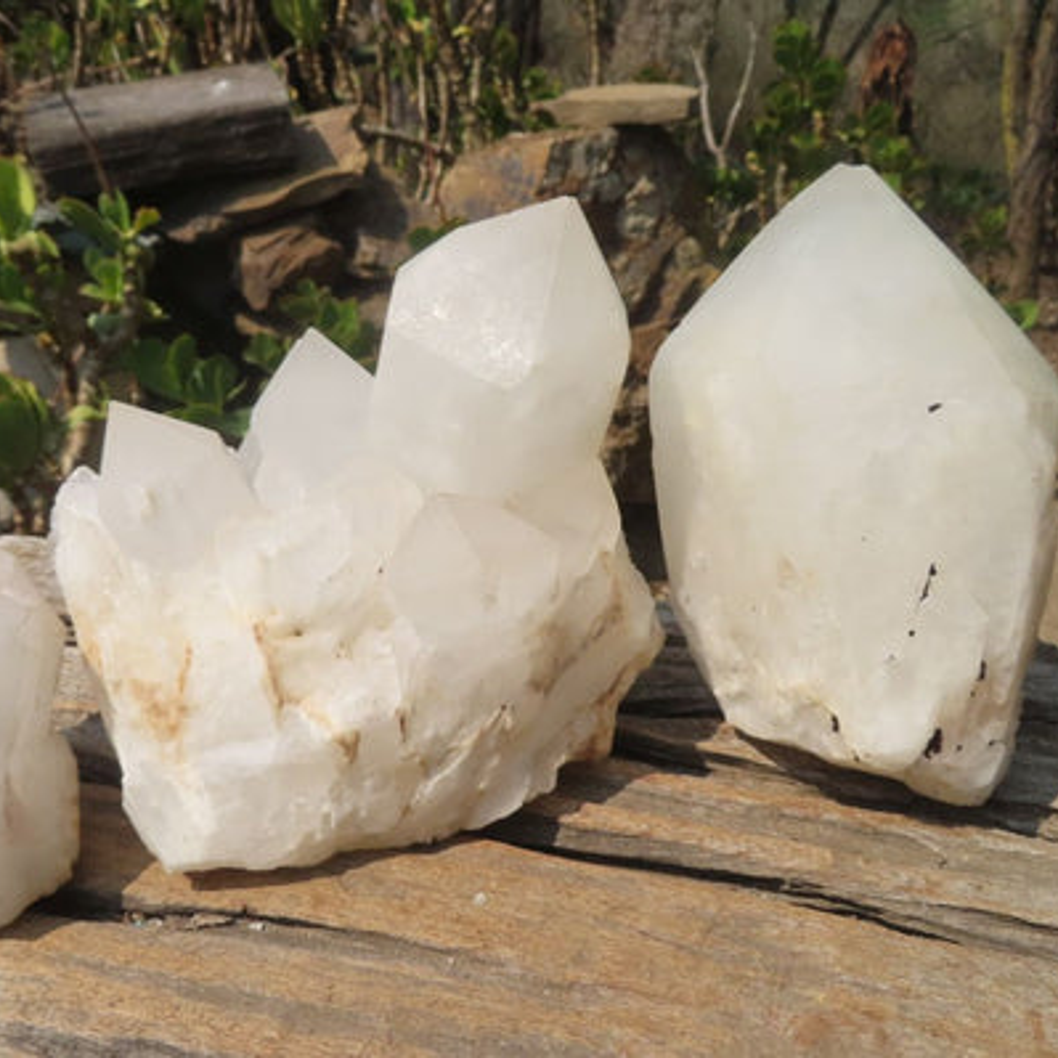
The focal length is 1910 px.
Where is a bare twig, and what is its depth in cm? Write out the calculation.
Pixel: (738, 99)
Opposite edges: (714, 163), (749, 22)
Size in pixels = √((749 - 714)² + (163 - 22)²) = 145 px
Physical size ≈ 10.7 cm
Depth = focal length × physical size / size in pixels = 1910 × 10.7 / 145 = 140.9 cm
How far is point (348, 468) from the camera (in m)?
0.533
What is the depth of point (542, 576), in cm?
52.5
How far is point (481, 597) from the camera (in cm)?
52.0
